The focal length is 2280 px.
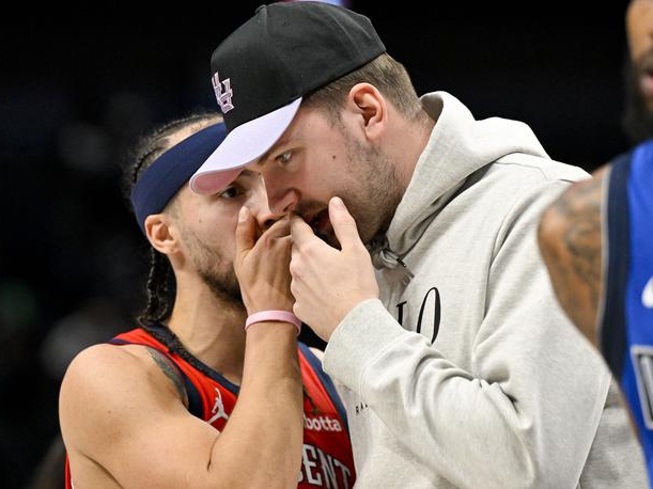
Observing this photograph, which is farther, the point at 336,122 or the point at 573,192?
the point at 336,122

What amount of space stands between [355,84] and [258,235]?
3.73 ft

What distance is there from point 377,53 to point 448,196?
50 cm

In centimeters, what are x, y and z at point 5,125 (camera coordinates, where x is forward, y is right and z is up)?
(2024, -285, 106)

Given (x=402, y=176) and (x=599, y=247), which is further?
(x=402, y=176)

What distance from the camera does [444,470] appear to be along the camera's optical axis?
4789 mm

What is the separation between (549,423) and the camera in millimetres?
4574

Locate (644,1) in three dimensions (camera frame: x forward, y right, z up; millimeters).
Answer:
(3670, 513, 392)

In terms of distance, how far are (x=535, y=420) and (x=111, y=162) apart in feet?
49.2

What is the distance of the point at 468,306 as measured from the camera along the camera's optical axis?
199 inches

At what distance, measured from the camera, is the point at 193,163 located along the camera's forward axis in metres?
7.27

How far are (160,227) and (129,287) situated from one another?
10.4 m

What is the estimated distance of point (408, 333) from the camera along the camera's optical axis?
494cm

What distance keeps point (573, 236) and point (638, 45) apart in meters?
0.41

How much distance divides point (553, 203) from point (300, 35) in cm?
166

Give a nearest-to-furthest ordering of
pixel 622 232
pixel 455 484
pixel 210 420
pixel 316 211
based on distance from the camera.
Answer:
pixel 622 232
pixel 455 484
pixel 316 211
pixel 210 420

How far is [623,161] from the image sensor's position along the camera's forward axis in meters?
3.90

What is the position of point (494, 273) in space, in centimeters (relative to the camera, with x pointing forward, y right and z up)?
(504, 37, -7)

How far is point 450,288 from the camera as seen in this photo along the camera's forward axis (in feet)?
17.1

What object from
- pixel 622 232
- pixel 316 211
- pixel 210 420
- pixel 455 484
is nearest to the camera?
pixel 622 232

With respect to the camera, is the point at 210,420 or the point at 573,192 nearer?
the point at 573,192

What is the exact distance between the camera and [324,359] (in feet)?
16.8

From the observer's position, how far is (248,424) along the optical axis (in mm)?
6023
